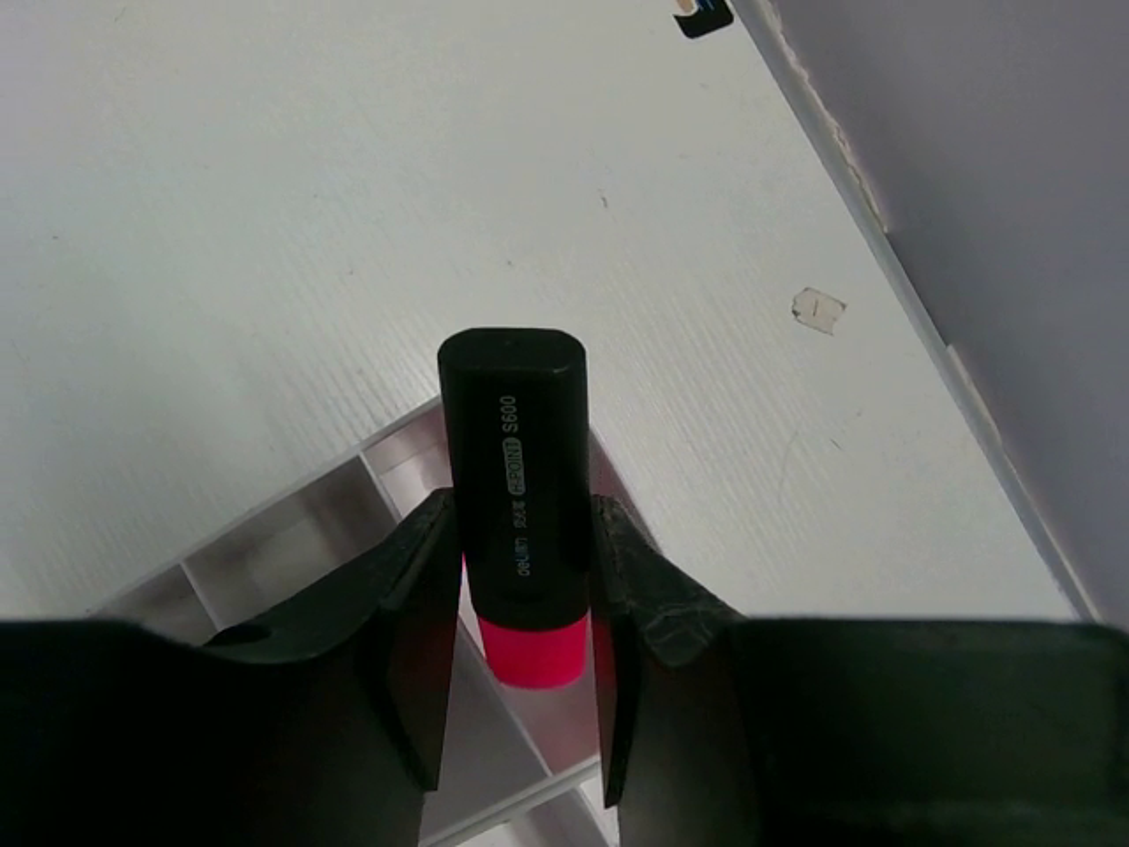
Judging by the image, how wide do you think the black-pink marker is? -> 2.5 centimeters
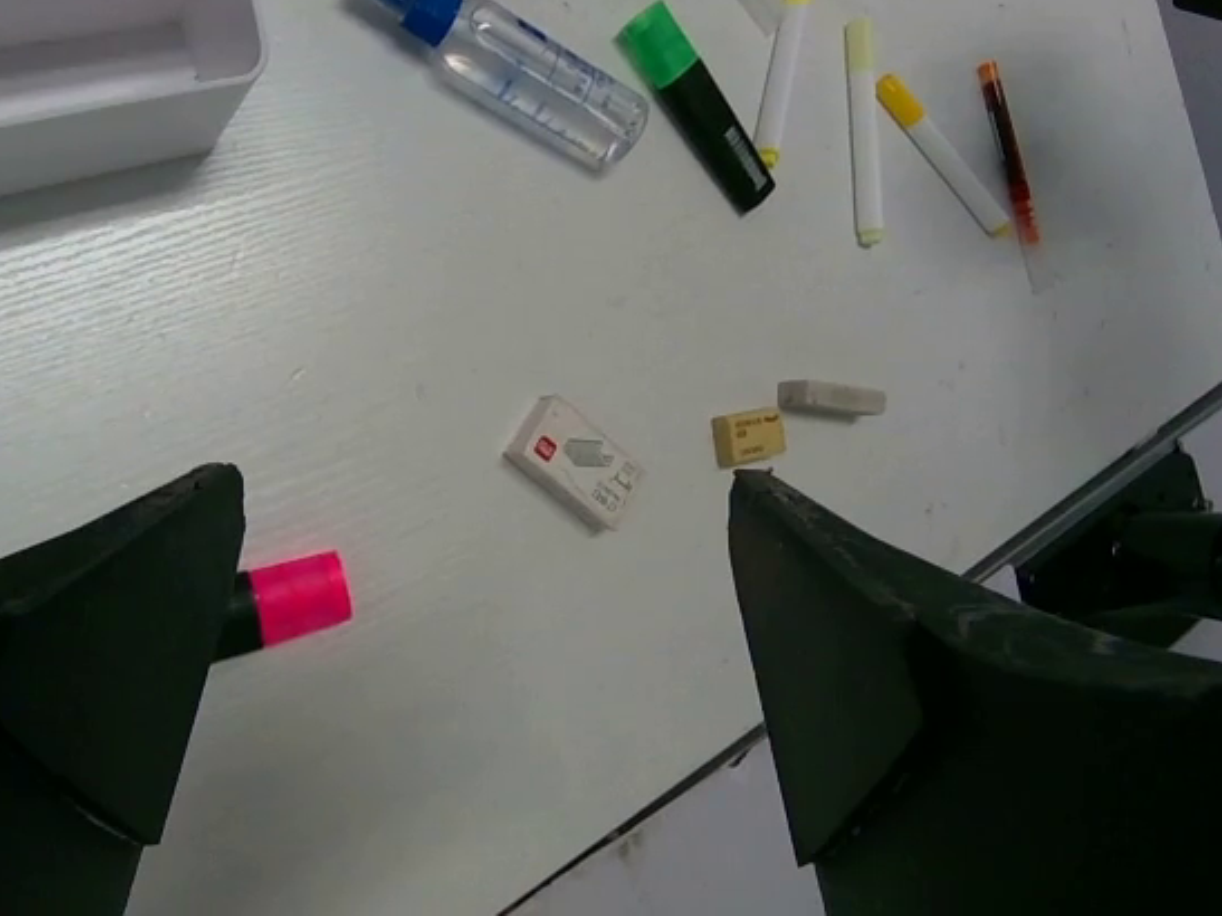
Judging by the image, how wide do you think the white eraser at (557, 447) is? -> 3.4 centimeters
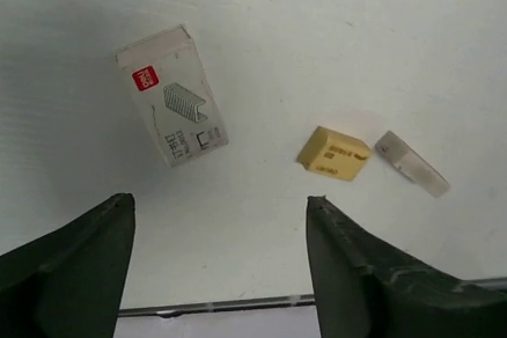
Judging by the image, how wide do you think the small white box at (162, 65) is? -> 3.0 centimeters
